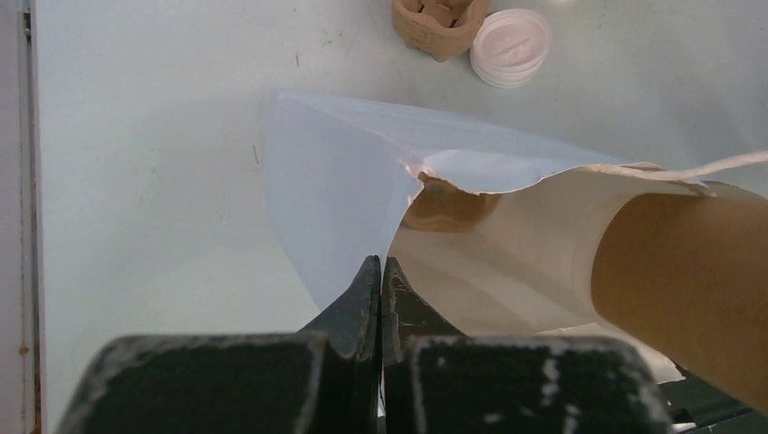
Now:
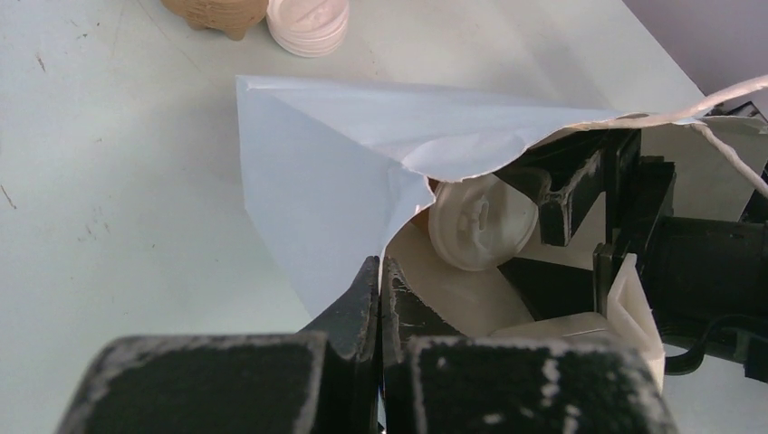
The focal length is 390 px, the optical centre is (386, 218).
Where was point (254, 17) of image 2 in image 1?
[462, 47]
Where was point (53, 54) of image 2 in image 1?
[306, 54]
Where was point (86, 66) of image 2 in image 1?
[325, 66]
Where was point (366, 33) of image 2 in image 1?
[556, 72]
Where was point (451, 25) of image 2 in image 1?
[648, 77]
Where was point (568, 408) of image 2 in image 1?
on the gripper
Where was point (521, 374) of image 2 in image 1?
on the gripper
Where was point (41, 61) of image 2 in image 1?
[297, 59]
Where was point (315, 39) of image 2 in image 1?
[508, 73]
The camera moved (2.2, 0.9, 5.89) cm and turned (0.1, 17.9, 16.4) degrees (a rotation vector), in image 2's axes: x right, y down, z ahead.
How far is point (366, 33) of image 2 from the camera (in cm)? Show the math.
Same point in image 1: (556, 72)
Lens distortion: small
With the camera's turn undone = (556, 72) rotated by (-0.1, -17.9, -16.4) degrees = (382, 59)
Parallax in y = 59 - 33 = 26 px
Pixels from centre = 59 - 218 = -159 px
Depth = (focal length × move down - pixels from centre × move ahead) / parallax = (390 × 0.9 - (-159) × 5.89) / 26 = (351 - (-936.51)) / 26 = 1287.51 / 26 = 49.5 cm
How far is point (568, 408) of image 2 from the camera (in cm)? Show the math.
Same point in image 1: it moves with the camera, so can't triangulate
Estimated depth ≈ 3.0 cm
